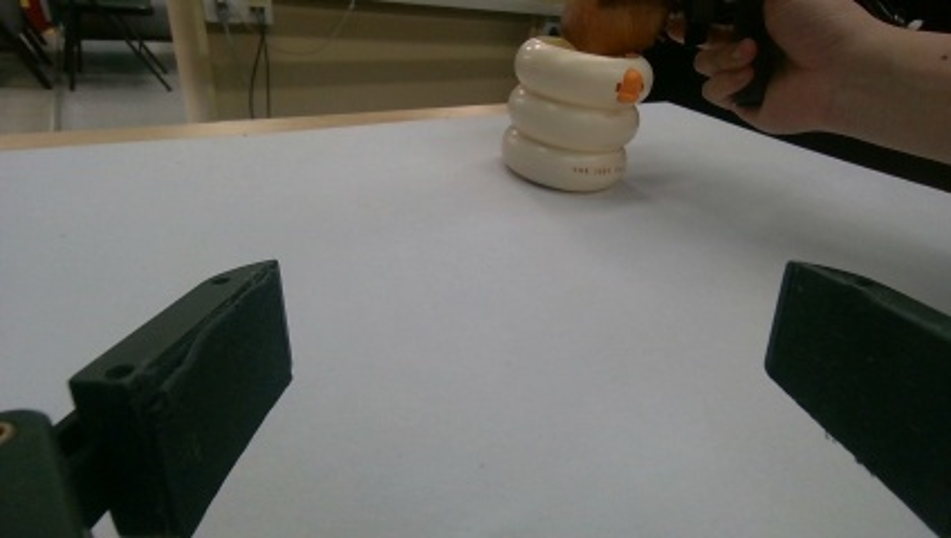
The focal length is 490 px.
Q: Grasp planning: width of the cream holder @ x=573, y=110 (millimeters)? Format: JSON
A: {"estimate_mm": 98}
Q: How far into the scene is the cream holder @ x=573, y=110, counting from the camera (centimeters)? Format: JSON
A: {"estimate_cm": 34.3}
